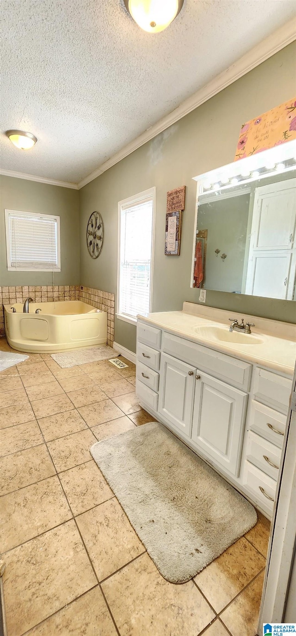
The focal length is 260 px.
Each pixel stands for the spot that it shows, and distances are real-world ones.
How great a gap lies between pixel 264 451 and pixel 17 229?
4661 millimetres

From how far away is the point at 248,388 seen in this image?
130 centimetres

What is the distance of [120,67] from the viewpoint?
6.12 feet

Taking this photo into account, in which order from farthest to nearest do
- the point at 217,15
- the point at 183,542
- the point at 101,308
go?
the point at 101,308, the point at 217,15, the point at 183,542

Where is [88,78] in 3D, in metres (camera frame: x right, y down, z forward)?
(-0.46, -1.85, 1.99)

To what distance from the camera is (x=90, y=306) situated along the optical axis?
178 inches

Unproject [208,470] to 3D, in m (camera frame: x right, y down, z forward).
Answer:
(0.39, 0.97, 1.64)

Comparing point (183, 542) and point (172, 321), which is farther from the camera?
point (172, 321)

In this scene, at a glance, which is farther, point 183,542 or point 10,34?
point 10,34

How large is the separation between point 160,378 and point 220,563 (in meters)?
1.07

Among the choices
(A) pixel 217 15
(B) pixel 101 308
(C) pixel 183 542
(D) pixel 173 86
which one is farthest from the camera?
(B) pixel 101 308

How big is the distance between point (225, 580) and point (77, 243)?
16.0ft

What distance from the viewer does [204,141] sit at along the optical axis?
6.97 ft

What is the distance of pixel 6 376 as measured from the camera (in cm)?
293

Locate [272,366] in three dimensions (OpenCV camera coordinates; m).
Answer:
(0.57, 0.22, 1.18)

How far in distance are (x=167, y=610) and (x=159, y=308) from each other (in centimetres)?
219

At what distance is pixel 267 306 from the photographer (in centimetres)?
174

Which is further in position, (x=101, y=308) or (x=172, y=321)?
(x=101, y=308)

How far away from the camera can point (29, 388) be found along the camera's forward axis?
2.67 meters

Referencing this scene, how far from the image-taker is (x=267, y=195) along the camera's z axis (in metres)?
1.70

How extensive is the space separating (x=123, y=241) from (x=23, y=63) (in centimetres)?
189

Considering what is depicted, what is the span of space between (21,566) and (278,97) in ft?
9.29

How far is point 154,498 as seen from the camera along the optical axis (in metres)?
1.45
